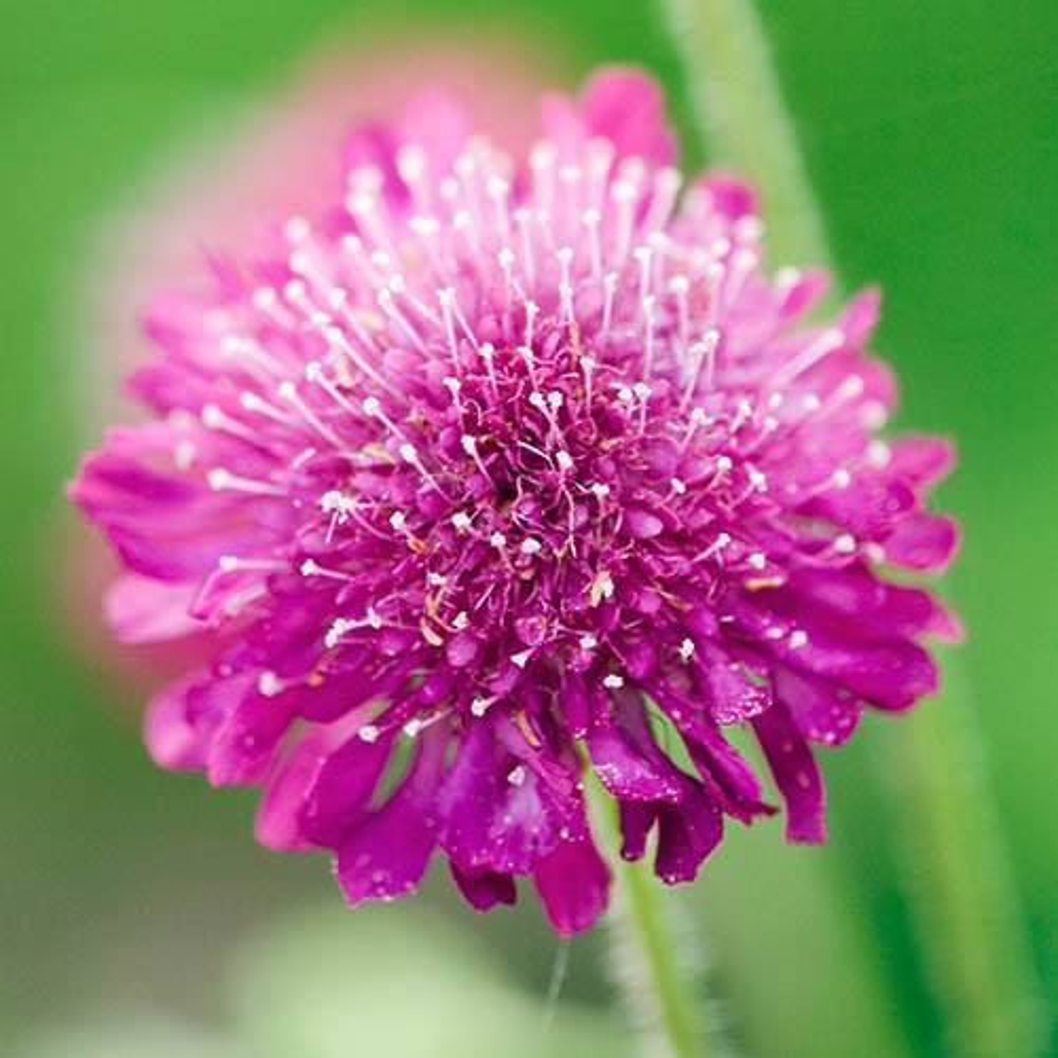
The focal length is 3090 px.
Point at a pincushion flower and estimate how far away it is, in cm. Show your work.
Position in the image: (517, 515)
Edges: (92, 515), (949, 521)
Size in pixels = √((949 - 92)² + (521 - 515)²) = 857 px
Actual size ≈ 3.7 cm
Depth = focal length × actual size / size in pixels = 3090 × 3.7 / 857 = 13.3 cm
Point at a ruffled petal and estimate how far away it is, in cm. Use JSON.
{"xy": [394, 834], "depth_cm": 13.1}
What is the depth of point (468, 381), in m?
0.134
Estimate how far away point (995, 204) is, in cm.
19.1
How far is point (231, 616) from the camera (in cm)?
13.5
